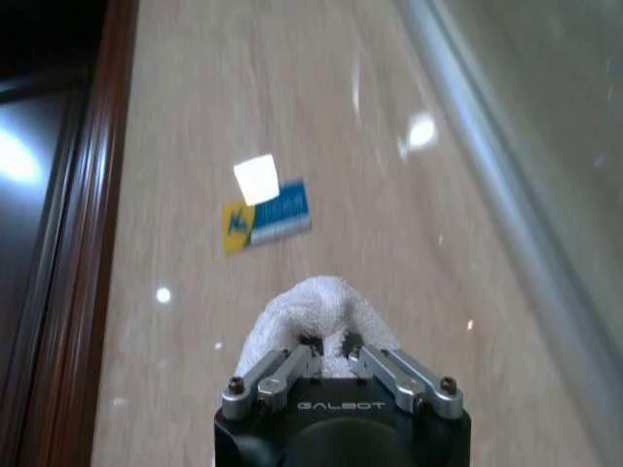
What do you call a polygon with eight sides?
An octagon.
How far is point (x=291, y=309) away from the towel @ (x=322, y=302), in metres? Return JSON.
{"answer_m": 0.020}
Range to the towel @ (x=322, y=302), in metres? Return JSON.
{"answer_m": 0.197}
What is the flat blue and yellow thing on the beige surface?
It looks like a printed label or card.
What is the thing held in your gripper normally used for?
It is normally used for wiping or drying things.
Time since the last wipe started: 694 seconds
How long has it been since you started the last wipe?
It has been 694 seconds since the last wipe started.
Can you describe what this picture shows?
My gripper is holding a white cloth over a shiny beige surface with a blue and yellow label on it, with dark reddish-brown wood along the left side.
